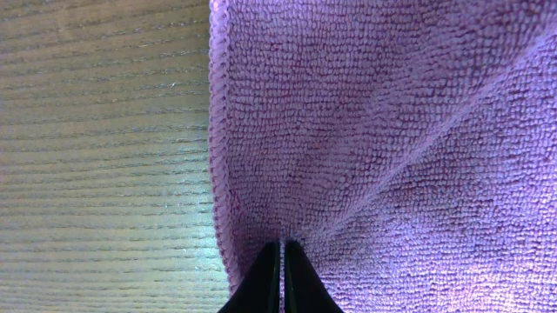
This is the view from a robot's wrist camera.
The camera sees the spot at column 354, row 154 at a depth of 8.1 centimetres.
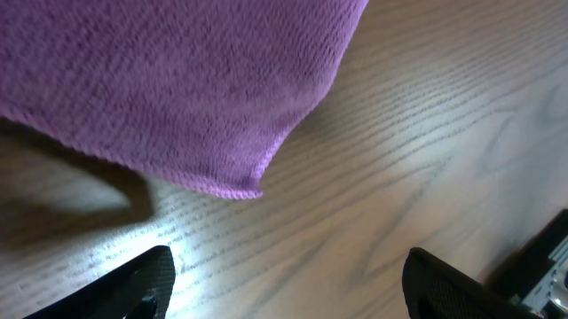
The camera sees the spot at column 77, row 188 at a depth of 9.1 centimetres.
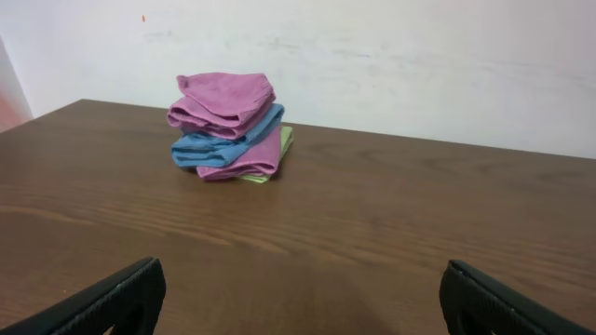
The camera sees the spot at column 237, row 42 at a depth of 60.7 centimetres.
